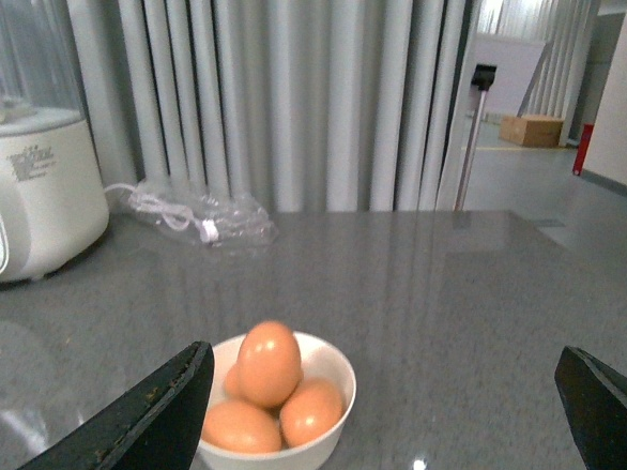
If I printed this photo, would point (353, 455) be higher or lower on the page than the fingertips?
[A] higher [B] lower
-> B
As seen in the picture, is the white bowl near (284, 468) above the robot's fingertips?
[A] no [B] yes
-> A
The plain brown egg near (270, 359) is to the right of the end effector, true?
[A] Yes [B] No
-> B
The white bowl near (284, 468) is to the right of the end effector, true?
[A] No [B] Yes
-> A
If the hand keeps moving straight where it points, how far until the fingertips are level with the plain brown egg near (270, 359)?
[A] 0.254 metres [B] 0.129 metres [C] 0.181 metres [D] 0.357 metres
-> B
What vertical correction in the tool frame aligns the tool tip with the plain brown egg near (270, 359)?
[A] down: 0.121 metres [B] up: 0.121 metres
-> A
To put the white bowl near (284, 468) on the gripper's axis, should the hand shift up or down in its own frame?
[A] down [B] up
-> A
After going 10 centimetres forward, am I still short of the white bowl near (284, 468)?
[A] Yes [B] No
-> B
